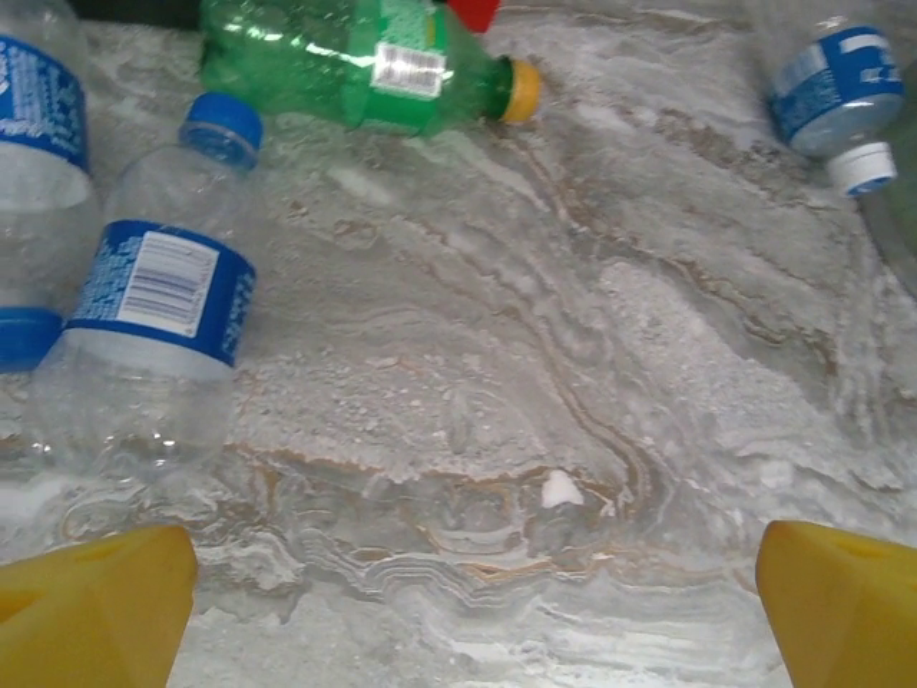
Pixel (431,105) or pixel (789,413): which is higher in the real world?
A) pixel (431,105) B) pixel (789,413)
A) pixel (431,105)
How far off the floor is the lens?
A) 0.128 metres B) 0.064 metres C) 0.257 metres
C) 0.257 metres
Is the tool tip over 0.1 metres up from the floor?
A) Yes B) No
A) Yes
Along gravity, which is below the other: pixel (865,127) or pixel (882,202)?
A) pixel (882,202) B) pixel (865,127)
A) pixel (882,202)
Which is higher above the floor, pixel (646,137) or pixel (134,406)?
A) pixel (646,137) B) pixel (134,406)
B) pixel (134,406)
